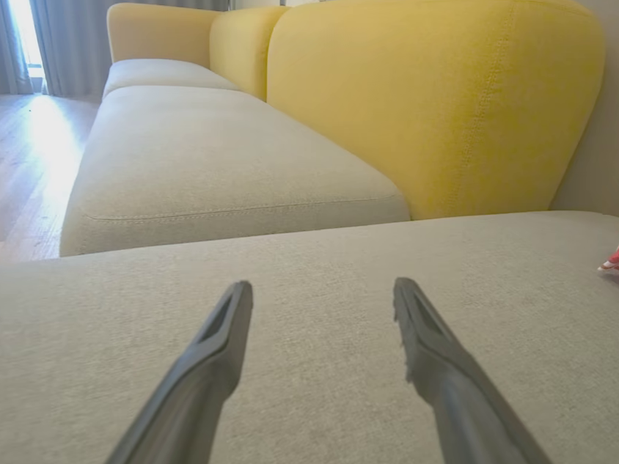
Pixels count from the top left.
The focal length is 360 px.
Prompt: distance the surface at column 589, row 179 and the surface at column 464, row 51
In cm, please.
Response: 37.3

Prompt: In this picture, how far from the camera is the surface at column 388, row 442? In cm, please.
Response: 17.2

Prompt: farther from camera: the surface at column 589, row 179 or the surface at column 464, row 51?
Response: surface at column 589, row 179

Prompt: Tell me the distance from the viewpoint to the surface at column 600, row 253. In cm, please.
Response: 39.3

